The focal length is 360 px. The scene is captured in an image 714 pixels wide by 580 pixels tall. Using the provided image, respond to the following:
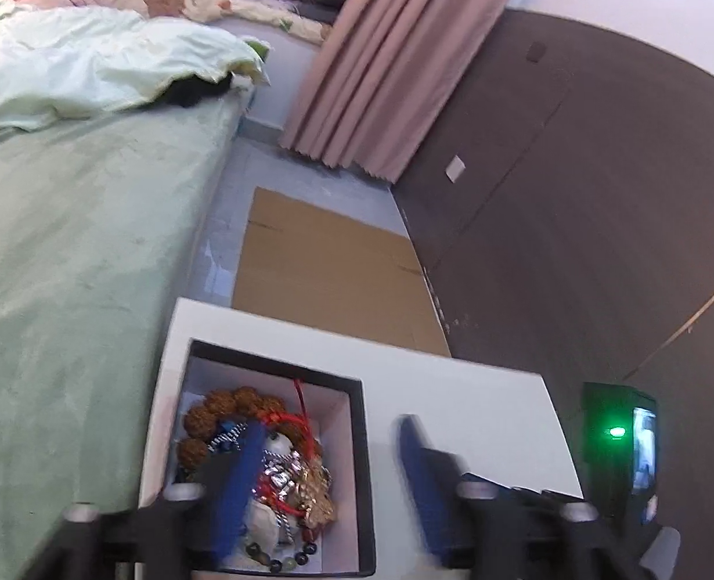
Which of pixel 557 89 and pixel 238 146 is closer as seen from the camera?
pixel 557 89

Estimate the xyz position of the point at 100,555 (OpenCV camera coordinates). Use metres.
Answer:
(-0.057, 0.057, 0.047)

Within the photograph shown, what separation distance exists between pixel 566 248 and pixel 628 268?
7.85 inches

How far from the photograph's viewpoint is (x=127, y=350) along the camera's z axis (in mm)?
212

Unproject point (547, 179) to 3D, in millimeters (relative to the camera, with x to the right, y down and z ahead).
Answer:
(561, -337, 911)

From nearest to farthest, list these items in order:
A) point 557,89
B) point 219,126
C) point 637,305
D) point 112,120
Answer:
point 112,120
point 219,126
point 637,305
point 557,89

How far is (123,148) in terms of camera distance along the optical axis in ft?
1.214

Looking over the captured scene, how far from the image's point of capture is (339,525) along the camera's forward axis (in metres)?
0.169

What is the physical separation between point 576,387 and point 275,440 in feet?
2.500

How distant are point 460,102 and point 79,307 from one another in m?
1.611

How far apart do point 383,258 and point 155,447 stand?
1.192 m

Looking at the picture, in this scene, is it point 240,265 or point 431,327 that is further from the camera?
point 431,327

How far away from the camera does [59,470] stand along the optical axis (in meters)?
0.131

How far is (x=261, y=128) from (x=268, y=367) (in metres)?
1.604

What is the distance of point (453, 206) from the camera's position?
131.0 cm

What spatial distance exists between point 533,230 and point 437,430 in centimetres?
83.1

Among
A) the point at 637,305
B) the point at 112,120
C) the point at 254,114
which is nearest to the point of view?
the point at 112,120

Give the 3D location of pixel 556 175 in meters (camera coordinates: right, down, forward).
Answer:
(0.579, -0.345, 0.883)

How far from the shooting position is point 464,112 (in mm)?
1362

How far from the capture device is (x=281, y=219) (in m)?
1.208

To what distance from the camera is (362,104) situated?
4.578 ft

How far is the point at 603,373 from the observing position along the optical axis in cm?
63.6

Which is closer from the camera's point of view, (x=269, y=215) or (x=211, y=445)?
(x=211, y=445)
